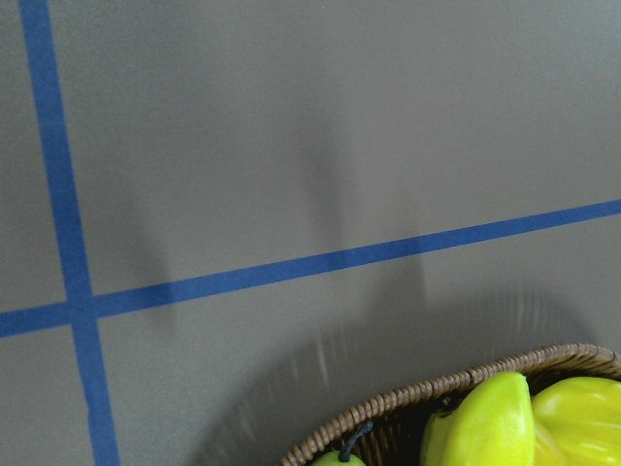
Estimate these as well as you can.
So how far away from us is the surface at (171,395) in this picture? Roughly is fine. Write numbers in words. Eight inches
What's the depth to the surface at (356,235)? Roughly is fine. Write numbers in words. Nine inches
Need depth of the surface at (544,179) from the camera. Roughly is fine. Write numbers in words. Eleven inches
